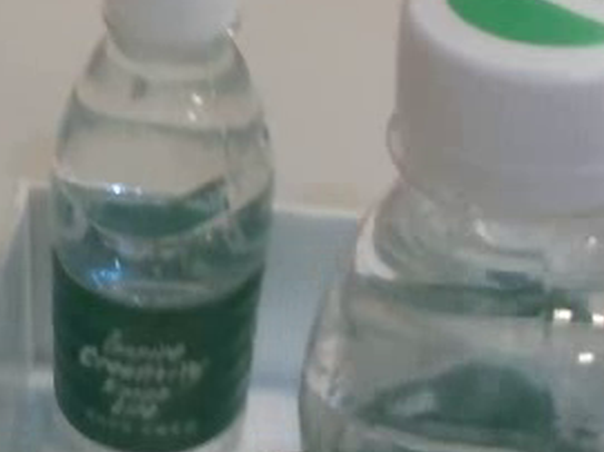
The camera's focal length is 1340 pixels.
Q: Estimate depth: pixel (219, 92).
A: 33.8 centimeters
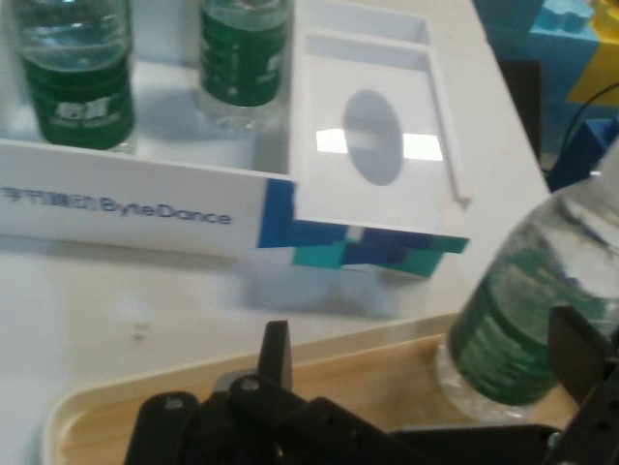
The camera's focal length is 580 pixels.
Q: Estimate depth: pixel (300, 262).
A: 38.0 centimeters
